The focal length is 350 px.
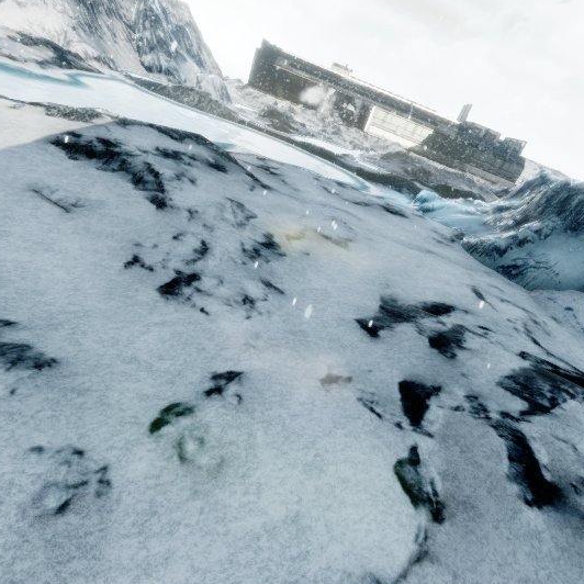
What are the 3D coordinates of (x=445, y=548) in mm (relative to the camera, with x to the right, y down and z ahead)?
(1135, 1893, 2533)

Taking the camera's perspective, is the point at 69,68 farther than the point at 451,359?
Yes

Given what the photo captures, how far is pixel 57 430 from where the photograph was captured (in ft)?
8.06

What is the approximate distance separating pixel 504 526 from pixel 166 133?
32.2 feet

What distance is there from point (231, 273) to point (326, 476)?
3.07 m

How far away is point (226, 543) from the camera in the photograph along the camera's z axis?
2.17 meters

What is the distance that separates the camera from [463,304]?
6.95 m

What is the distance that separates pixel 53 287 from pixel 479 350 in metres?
5.50

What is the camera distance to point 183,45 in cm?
2943

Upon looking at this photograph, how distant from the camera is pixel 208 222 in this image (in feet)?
20.2

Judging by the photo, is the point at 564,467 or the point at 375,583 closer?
the point at 375,583

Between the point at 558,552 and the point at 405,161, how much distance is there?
88.9 feet

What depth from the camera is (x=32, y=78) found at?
13.3 meters

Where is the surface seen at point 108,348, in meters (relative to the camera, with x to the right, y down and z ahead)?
(-1.69, 0.52, 3.31)

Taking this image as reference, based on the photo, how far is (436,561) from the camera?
8.00 ft

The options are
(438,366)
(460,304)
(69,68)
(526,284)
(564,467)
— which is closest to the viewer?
(564,467)

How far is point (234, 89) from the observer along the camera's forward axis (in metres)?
33.1

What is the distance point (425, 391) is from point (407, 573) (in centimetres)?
196

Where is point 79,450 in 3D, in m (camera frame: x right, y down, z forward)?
(-1.40, 1.05, 2.37)

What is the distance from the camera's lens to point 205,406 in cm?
299

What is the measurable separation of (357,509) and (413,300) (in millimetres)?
4477

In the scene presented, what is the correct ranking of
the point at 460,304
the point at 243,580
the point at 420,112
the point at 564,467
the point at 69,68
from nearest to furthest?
the point at 243,580 < the point at 564,467 < the point at 460,304 < the point at 69,68 < the point at 420,112
